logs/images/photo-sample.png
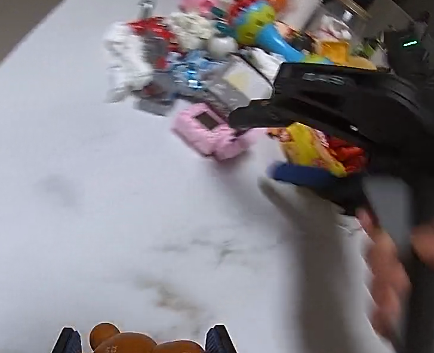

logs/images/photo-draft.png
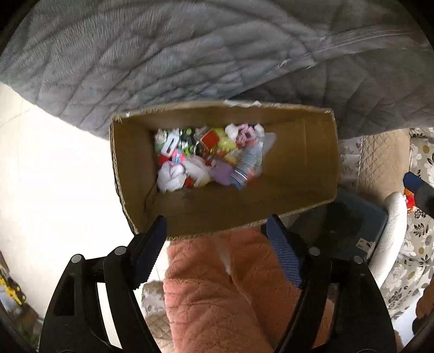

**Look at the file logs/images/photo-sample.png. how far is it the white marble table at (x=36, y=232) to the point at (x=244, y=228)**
156 mm

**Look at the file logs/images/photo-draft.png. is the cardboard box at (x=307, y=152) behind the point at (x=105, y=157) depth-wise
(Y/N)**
N

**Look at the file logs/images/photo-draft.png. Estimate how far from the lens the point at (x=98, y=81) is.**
112 mm

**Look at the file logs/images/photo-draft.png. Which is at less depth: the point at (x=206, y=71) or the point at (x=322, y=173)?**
The point at (x=206, y=71)

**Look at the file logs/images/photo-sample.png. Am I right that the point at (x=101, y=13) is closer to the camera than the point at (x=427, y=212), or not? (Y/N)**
N

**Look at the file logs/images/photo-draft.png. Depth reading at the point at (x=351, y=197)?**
533 mm

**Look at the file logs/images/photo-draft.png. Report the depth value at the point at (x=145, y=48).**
93 mm

